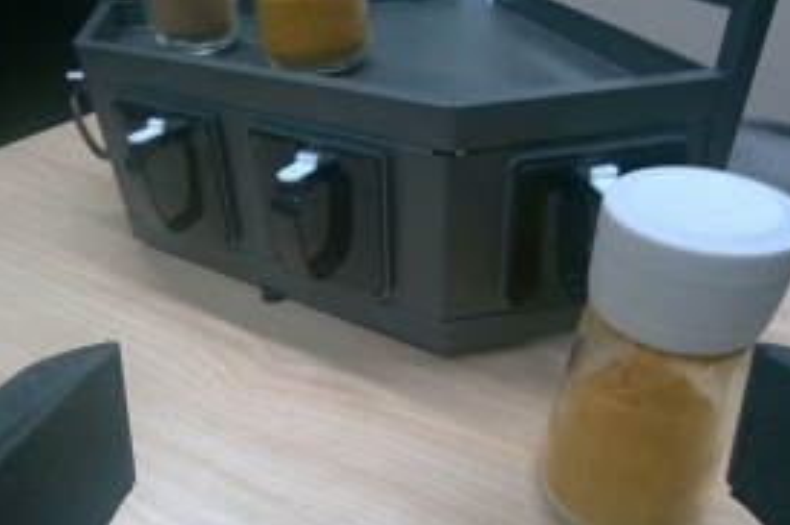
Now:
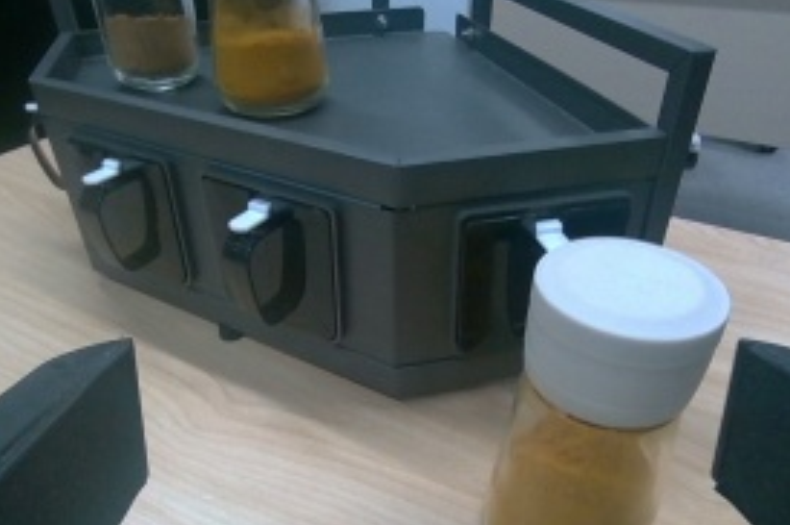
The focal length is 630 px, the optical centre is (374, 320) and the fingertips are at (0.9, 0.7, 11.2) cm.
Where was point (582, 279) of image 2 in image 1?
[654, 202]
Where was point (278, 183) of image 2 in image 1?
[326, 133]
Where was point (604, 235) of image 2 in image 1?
[671, 164]
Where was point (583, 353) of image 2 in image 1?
[657, 272]
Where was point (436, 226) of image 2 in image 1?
[489, 172]
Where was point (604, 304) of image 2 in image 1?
[679, 223]
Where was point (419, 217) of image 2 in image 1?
[472, 163]
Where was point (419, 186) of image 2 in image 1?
[472, 129]
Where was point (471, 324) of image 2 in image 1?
[520, 279]
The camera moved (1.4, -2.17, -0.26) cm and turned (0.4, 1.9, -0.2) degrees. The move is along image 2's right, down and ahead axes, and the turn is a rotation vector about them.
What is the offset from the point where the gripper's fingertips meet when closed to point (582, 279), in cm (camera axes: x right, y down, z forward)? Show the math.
In image 1: (654, 202)
Lens distortion: small
Without the rotation = (654, 202) rotated by (-0.4, -1.9, 0.2) degrees = (629, 209)
Parallax in y = 209 − 279 = -70 px
Pixels from centre = 209 − 320 = -111 px
Depth = (focal length × move down − pixels from centre × move ahead) ÷ parallax = (630 × (-2.17) − (-111) × (-0.26)) ÷ (-70) = (-1367.1 − 28.86) ÷ (-70) = -1395.96 ÷ (-70) = 19.9 cm
Right of the camera = (x − centre x) × depth ÷ focal length = (582 − 374) × 19.9 ÷ 630 = 6.6 cm
Down from the camera = (y − centre y) × depth ÷ focal length = (279 − 320) × 19.9 ÷ 630 = -1.3 cm
Offset = (right, down, depth) − fingertips = (6.6, -1.3, 19.9) − (0.9, 0.7, 11.2) = (5.7, -2.0, 8.7) cm
Would the fingertips close on that exact spot? no
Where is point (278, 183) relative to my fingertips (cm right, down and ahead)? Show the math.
In image 1: (326, 133)
Lens distortion: small
Without the rotation = (326, 133) rotated by (-0.4, -1.9, 0.2) degrees = (306, 137)
Parallax in y = 137 − 183 = -46 px
Pixels from centre = 137 − 320 = -183 px
Depth = (focal length × move down − pixels from centre × move ahead) ÷ parallax = (630 × (-2.17) − (-183) × (-0.26)) ÷ (-46) = (-1367.1 − 47.58) ÷ (-46) = -1414.68 ÷ (-46) = 30.8 cm
Right of the camera = (x − centre x) × depth ÷ focal length = (278 − 374) × 30.8 ÷ 630 = -4.7 cm
Down from the camera = (y − centre y) × depth ÷ focal length = (183 − 320) × 30.8 ÷ 630 = -6.7 cm
Offset = (right, down, depth) − fingertips = (-4.7, -6.7, 30.8) − (0.9, 0.7, 11.2) = (-5.6, -7.4, 19.6) cm
Would the fingertips close on that exact spot? no
